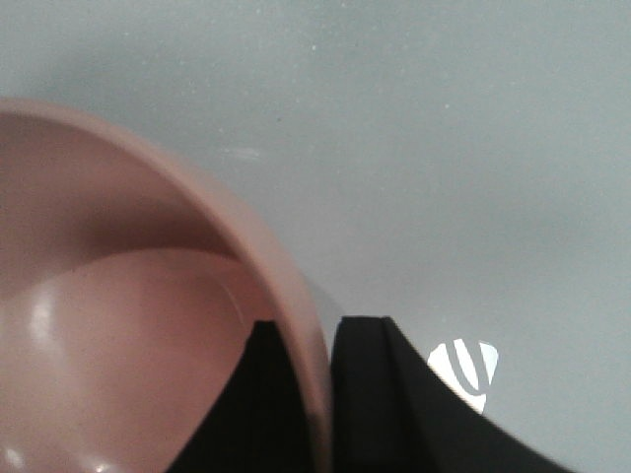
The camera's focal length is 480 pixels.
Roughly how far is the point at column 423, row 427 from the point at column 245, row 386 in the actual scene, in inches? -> Somewhere around 1.3 in.
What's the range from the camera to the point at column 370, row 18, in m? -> About 0.159 m from the camera.
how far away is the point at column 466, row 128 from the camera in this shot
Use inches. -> That's 6.3 in.
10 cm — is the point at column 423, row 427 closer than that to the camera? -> yes
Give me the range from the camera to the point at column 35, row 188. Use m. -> Somewhere near 0.133 m.
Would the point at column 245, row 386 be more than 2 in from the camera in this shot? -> yes
